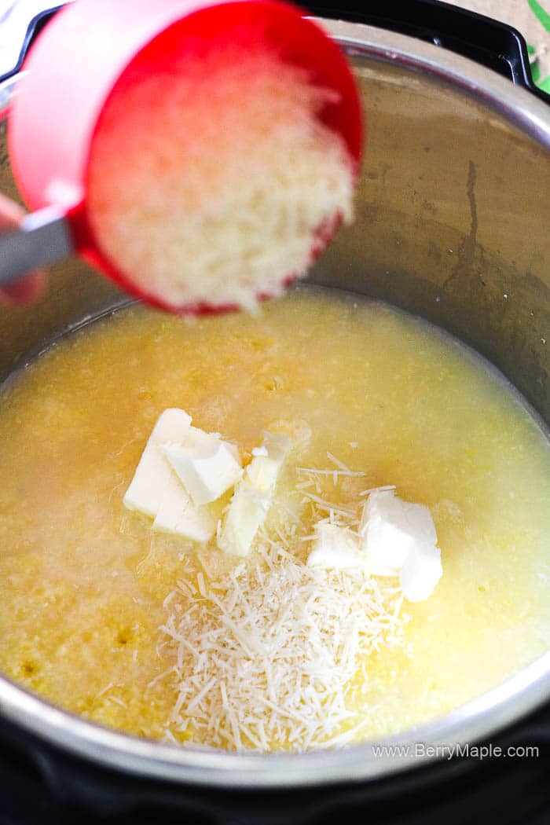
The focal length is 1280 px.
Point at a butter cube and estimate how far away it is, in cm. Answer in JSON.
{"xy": [166, 485], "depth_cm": 43.2}
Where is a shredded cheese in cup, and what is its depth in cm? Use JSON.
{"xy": [217, 178], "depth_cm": 34.9}
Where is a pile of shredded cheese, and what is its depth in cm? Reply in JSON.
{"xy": [278, 638], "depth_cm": 39.6}
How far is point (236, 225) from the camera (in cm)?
35.7
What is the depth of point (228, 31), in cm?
33.6
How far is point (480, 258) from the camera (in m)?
0.477
